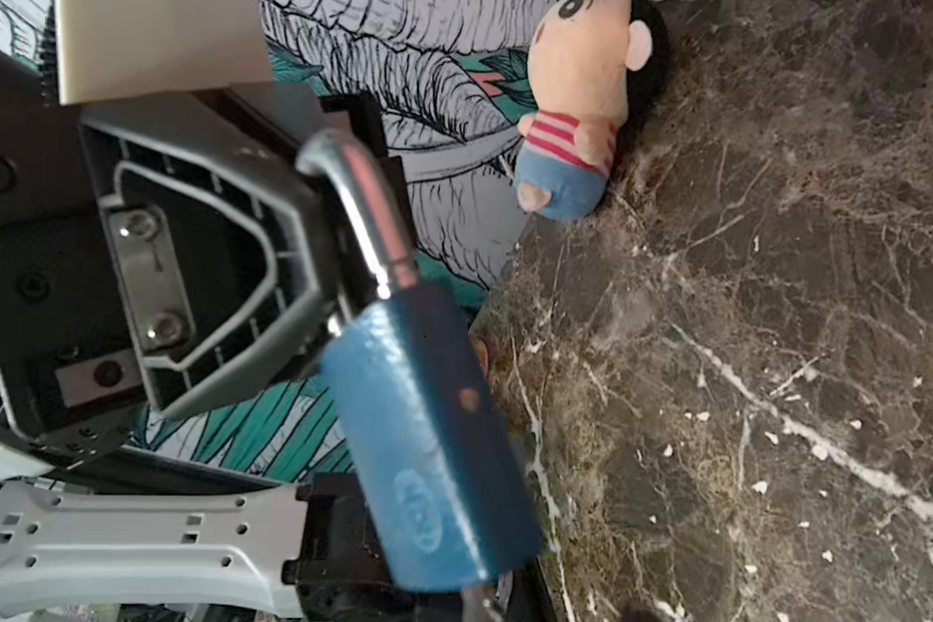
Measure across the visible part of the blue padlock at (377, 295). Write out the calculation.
Actual size ≈ 6.4 cm
Endpoints: (321, 133), (479, 585)
Size in pixels = √((479 − 321)² + (585 − 133)²) = 479 px
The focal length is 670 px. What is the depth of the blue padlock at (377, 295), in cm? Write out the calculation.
Depth = focal length × actual size / size in pixels = 670 × 6.4 / 479 = 9.0 cm
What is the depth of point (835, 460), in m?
0.298
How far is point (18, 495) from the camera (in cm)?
40.7
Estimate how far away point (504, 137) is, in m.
0.684
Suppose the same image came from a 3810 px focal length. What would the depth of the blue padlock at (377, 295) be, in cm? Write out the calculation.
Depth = focal length × actual size / size in pixels = 3810 × 6.4 / 479 = 50.9 cm
